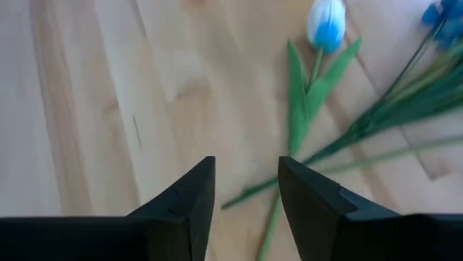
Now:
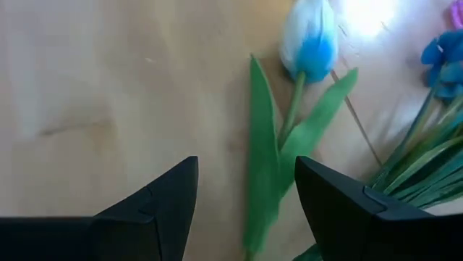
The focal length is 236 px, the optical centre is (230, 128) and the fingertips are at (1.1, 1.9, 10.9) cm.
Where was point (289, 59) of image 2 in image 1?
[311, 39]
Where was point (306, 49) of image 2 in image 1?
[320, 32]
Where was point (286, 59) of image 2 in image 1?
[309, 39]
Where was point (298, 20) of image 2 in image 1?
[315, 13]
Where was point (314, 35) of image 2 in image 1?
[325, 21]
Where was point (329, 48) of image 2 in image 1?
[336, 29]
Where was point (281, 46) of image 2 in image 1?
[306, 28]
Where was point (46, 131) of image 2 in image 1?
[177, 96]
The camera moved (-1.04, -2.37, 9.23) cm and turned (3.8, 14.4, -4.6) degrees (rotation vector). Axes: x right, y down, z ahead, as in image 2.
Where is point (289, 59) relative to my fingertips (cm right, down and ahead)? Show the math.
In image 1: (311, 39)
Lens distortion: small
Without the rotation = (311, 39) rotated by (-3.8, -14.4, 4.6) degrees = (253, 65)
Disparity in x = 253 − 289 = -36 px
Pixels from centre = 253 − 230 = 23 px
Depth = (focal length × move right − pixels from centre × move ahead) / disparity = (236 × (-1.04) − 23 × 9.23) / (-36) = (-245.44 − 212.29) / (-36) = -457.73 / (-36) = 12.7 cm
Right of the camera = (x − centre x) × depth / focal length = (289 − 230) × 12.7 / 236 = 3.2 cm
Down from the camera = (y − centre y) × depth / focal length = (59 − 128) × 12.7 / 236 = -3.7 cm
From the fingertips = (right, down, depth) − fingertips = (3.2, -3.7, 12.7) − (1.1, 1.9, 10.9) = (2.1, -5.6, 1.8) cm
If I closed now, would that point be between the fingertips? no
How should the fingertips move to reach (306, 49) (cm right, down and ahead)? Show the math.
In image 1: (320, 32)
Lens distortion: small
Without the rotation = (320, 32) rotated by (-3.8, -14.4, 4.6) degrees = (262, 60)
Disparity in x = 262 − 306 = -44 px
Pixels from centre = 262 − 230 = 32 px
Depth = (focal length × move right − pixels from centre × move ahead) / disparity = (236 × (-1.04) − 32 × 9.23) / (-44) = (-245.44 − 295.36) / (-44) = -540.8 / (-44) = 12.3 cm
Right of the camera = (x − centre x) × depth / focal length = (306 − 230) × 12.3 / 236 = 4.0 cm
Down from the camera = (y − centre y) × depth / focal length = (49 − 128) × 12.3 / 236 = -4.1 cm
From the fingertips = (right, down, depth) − fingertips = (4.0, -4.1, 12.3) − (1.1, 1.9, 10.9) = (2.9, -6.0, 1.4) cm
If I closed now, would that point be between the fingertips? no
